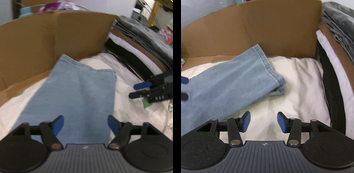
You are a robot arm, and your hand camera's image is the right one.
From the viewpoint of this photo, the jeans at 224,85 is 26.3 cm away.
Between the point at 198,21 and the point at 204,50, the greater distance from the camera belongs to the point at 204,50.
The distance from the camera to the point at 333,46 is 13.1 cm.
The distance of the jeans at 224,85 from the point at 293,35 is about 23.8 cm.
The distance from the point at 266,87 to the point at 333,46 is 17.0 cm.
